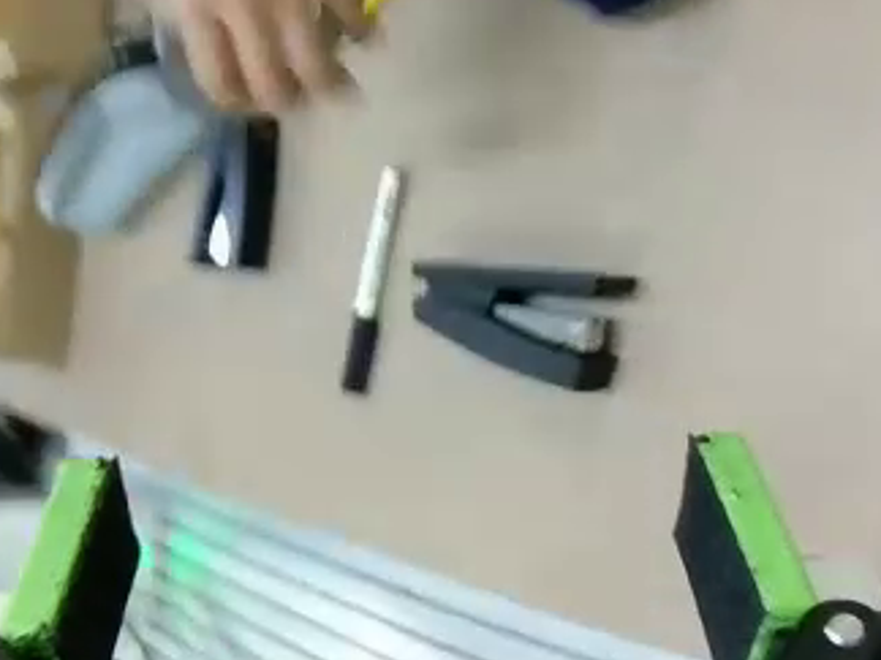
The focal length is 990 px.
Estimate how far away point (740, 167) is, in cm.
41.4
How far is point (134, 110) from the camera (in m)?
0.70
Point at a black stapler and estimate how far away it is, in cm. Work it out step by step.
Pixel: (504, 313)
Edge pixels: (519, 369), (526, 269)
Span in the image = sqrt((526 - 519)^2 + (369 - 269)^2) = 100 px
True span ≈ 4.9 cm
Depth = focal length * true span / span in the image = 990 * 4.9 / 100 = 48.5 cm
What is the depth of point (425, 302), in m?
0.52
